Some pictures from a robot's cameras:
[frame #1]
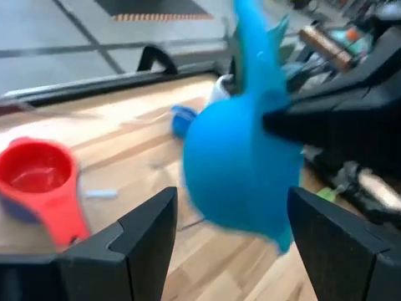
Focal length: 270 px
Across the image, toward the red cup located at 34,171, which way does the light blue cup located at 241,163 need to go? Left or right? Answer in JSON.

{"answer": "left"}

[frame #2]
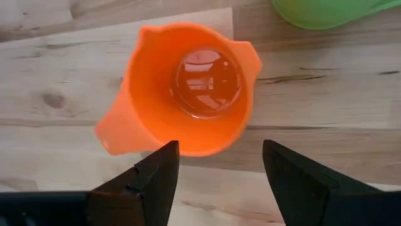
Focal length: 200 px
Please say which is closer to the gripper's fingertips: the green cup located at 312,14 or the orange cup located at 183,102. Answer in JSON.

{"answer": "orange cup"}

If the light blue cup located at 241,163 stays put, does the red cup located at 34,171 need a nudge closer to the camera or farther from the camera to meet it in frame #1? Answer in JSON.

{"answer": "closer"}

